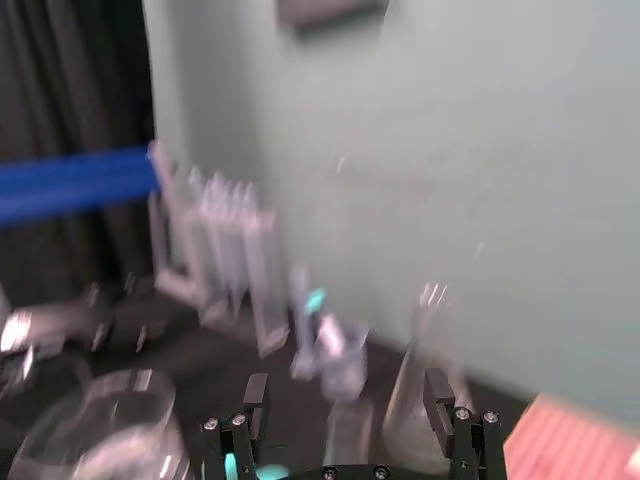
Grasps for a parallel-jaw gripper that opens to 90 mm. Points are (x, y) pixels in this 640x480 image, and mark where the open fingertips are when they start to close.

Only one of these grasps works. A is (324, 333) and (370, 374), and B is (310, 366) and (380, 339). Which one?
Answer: B

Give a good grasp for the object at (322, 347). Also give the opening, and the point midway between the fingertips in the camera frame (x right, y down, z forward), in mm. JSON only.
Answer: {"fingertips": [[306, 356], [374, 351]], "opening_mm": 74, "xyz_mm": [18, 117, 428]}

